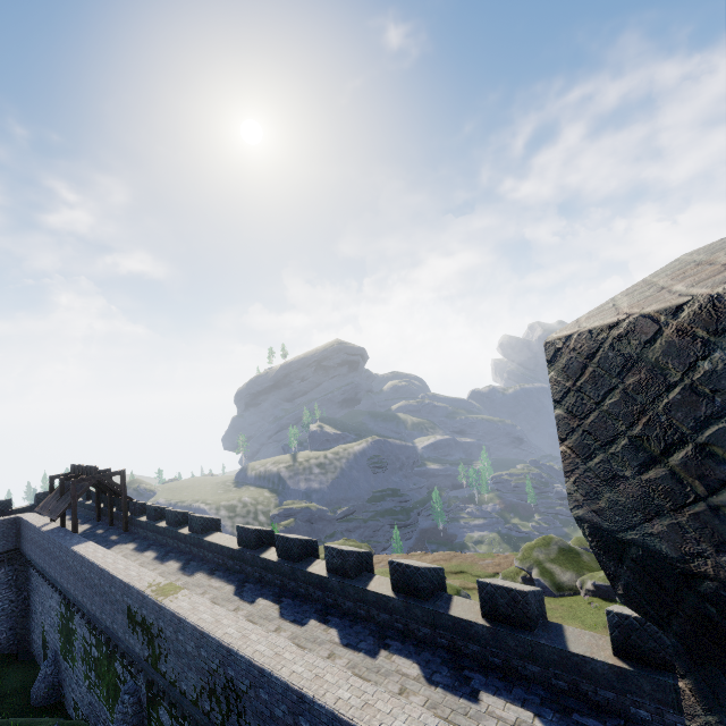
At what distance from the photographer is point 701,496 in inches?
60.0

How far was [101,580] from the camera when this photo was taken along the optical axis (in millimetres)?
16797

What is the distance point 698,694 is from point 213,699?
1310 centimetres

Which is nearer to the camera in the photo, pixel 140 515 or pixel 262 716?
pixel 262 716

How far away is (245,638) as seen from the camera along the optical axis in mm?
10242

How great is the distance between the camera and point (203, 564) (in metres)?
18.3

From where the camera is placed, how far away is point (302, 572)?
1403 centimetres

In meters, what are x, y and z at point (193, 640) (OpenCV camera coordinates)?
(-5.26, 8.60, 11.25)

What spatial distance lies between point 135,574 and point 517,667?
49.5 feet

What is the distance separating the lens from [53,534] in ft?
75.9

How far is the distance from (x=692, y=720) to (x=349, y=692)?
808cm

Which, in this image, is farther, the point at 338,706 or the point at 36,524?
the point at 36,524

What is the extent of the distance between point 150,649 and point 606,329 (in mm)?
18063

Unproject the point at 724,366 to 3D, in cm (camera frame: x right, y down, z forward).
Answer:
(138, 2, 139)

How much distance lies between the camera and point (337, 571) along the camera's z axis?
13.2 m

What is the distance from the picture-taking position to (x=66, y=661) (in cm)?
2258

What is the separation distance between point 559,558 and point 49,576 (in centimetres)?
4773

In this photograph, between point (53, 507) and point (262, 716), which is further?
point (53, 507)

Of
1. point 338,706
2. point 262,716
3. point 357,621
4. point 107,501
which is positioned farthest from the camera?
point 107,501

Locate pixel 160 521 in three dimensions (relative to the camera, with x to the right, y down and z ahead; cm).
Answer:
(-1298, 1014, 2327)

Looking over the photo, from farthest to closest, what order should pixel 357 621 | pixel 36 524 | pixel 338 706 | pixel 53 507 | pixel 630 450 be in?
1. pixel 36 524
2. pixel 53 507
3. pixel 357 621
4. pixel 338 706
5. pixel 630 450

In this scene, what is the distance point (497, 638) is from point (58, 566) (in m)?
25.7

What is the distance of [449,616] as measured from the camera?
10164 millimetres
